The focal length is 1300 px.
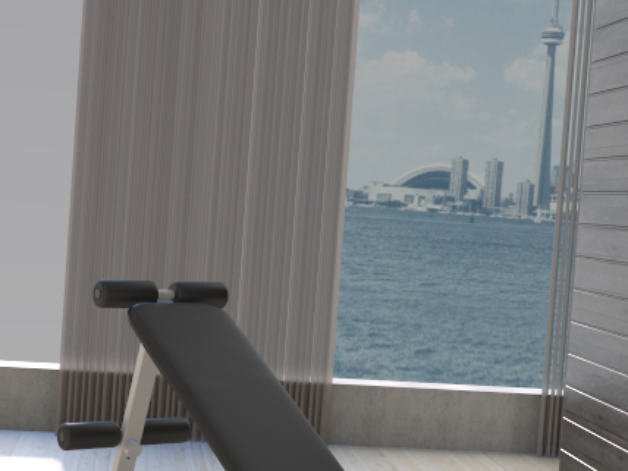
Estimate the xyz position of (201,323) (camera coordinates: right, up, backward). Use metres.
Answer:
(-0.33, -0.26, -3.83)

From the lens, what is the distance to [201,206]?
17.5ft

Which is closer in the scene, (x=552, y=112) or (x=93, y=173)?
(x=93, y=173)

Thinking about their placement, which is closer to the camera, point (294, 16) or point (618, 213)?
point (618, 213)

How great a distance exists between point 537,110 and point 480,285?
16.2 feet

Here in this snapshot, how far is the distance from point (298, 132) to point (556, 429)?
1689mm

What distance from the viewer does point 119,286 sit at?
380 centimetres

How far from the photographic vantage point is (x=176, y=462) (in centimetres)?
493

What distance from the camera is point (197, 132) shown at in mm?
5337

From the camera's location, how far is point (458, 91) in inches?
1399

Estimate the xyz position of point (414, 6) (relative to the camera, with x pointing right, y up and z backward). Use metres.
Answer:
(2.79, 6.33, -36.06)

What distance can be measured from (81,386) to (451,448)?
5.23ft

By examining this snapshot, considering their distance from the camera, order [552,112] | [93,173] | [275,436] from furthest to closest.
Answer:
[552,112]
[93,173]
[275,436]

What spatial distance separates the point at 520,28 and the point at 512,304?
7415 mm

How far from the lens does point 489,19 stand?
35.2m

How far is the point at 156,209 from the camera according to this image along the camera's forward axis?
5.34m

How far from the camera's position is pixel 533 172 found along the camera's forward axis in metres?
34.7

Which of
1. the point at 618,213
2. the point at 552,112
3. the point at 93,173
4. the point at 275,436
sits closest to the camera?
the point at 275,436

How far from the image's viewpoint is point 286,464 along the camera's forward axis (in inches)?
134

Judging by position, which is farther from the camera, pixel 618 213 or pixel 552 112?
pixel 552 112

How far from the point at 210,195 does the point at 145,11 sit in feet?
2.59

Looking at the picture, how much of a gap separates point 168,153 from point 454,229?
3057 centimetres

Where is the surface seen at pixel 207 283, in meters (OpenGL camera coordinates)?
(-0.33, -0.15, -4.01)
